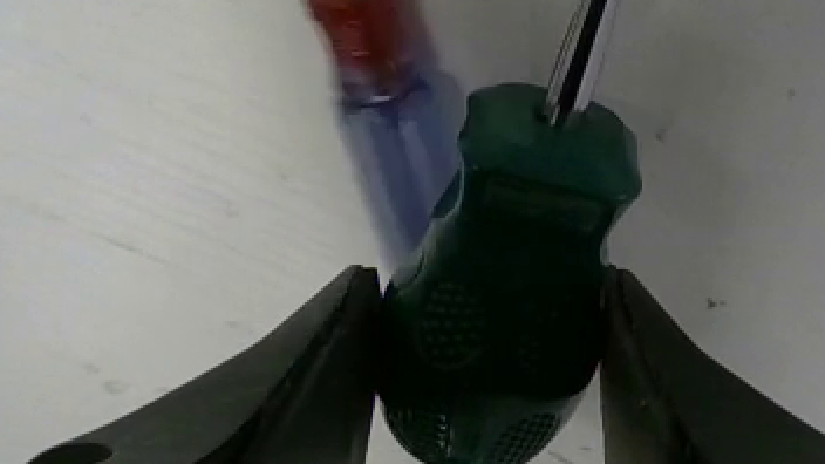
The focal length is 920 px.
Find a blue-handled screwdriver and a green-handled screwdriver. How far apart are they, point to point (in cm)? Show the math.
Blue-handled screwdriver: pixel (366, 90), depth ≈ 14.6 cm
Green-handled screwdriver: pixel (495, 277), depth ≈ 12.2 cm
Gap across the image ≈ 3.5 cm
Depth gap = 14.6 − 12.2 = 2.4 cm
Total distance = √(gap across the image² + depth gap²) = √(3.5² + 2.4²) = 4.2 cm
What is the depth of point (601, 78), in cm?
14.6
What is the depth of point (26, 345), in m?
0.226
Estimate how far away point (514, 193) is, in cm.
11.8
